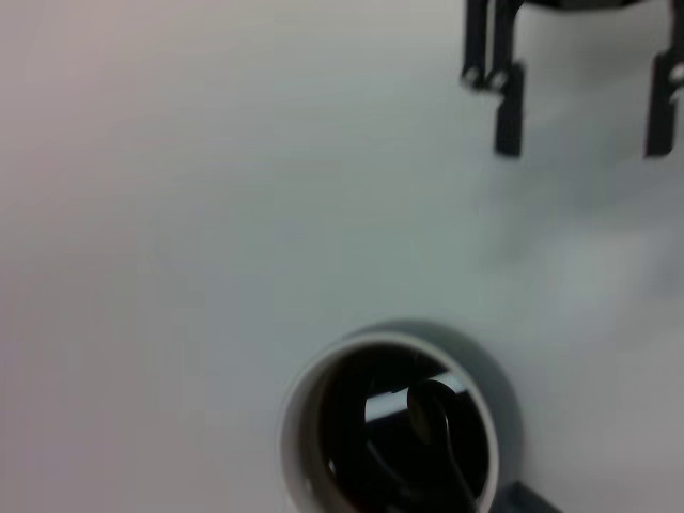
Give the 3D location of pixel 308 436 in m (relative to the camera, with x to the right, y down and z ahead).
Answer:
(-0.011, 0.071, 0.261)

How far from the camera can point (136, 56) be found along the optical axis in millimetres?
335

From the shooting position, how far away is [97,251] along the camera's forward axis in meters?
0.332

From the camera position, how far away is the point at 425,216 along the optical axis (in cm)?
28.1

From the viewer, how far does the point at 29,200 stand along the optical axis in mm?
349

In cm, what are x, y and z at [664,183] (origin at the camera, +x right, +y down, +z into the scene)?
(12.7, -2.9, 25.4)

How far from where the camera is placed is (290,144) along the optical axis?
30.4cm

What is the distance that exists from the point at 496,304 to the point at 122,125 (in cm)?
20.5

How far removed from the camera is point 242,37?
31.7 cm

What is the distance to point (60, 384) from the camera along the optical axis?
1.096 ft

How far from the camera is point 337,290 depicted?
28.9 cm

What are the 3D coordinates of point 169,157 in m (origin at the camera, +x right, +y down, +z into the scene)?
(-0.082, -0.050, 0.323)

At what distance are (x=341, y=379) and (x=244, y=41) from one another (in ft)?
0.556

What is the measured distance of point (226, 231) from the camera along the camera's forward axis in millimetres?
310

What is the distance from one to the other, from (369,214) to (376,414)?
0.086 metres

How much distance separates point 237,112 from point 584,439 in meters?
0.209

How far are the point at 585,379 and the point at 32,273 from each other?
0.275m

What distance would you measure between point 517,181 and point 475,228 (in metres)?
0.026
